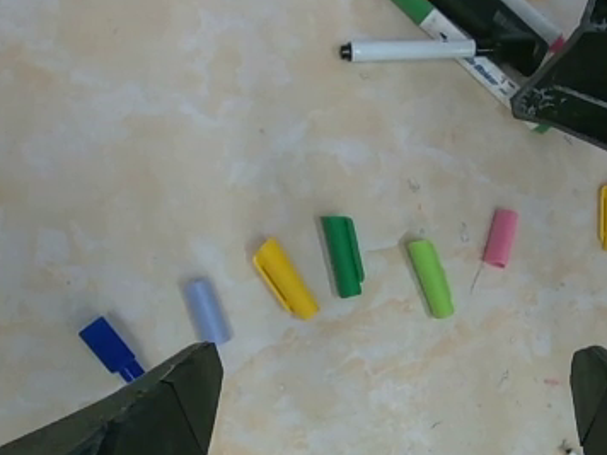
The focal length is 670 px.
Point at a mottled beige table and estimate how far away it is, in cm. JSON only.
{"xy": [45, 75], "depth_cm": 29.1}
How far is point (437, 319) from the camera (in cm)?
35.2
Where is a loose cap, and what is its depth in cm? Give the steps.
Location: (341, 254)
Edge pixels: (334, 215), (352, 294)
Size in pixels = √((352 − 334)² + (294 − 215)²) = 81 px
Physical size ≈ 4.0 cm
Depth = focal length × physical size / size in pixels = 670 × 4.0 / 81 = 33.1 cm
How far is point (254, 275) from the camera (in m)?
0.318
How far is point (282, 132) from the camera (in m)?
0.329
